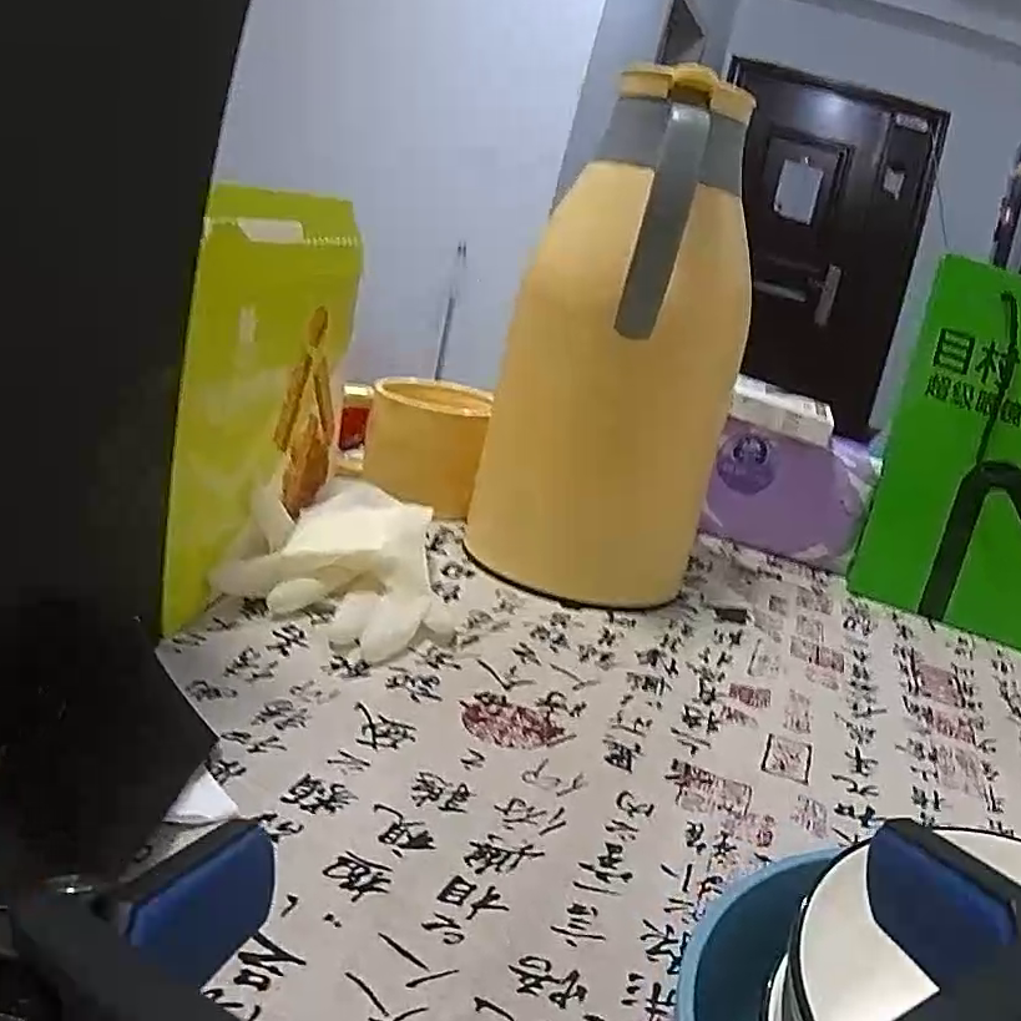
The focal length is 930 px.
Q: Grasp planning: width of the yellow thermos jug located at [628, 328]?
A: 13.4 centimetres
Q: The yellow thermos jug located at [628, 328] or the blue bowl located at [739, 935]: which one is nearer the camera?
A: The blue bowl
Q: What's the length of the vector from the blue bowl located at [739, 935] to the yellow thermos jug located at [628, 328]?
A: 35.0 centimetres
